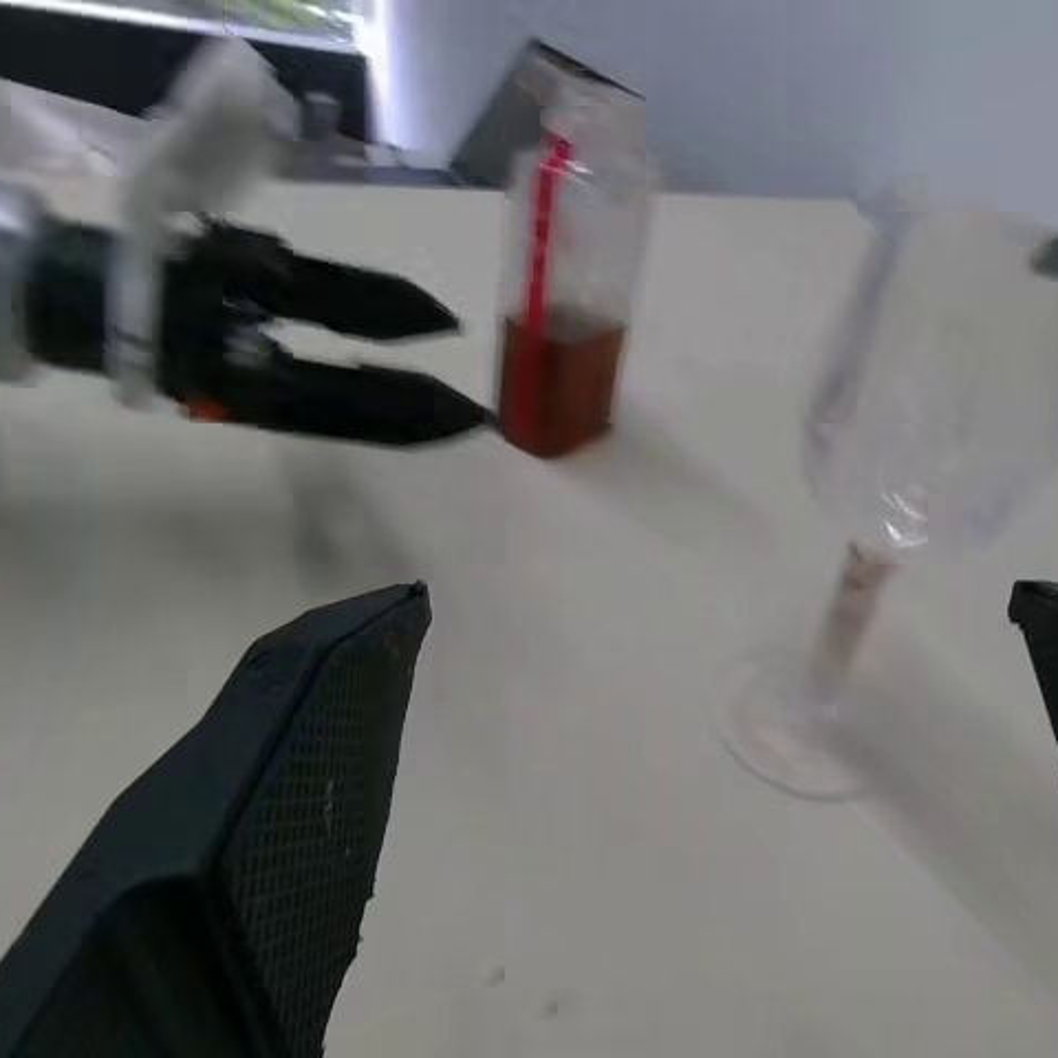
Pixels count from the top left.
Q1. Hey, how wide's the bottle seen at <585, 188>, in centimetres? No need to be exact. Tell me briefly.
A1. Width-wise, the bottle seen at <585, 188> comes in at 6 cm.

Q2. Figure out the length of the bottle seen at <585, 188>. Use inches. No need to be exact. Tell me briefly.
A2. Lengthwise, the bottle seen at <585, 188> comes in at around 6 in.

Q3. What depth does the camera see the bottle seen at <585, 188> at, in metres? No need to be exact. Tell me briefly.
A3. In camera coordinates, the bottle seen at <585, 188> has a depth of 0.35 m.

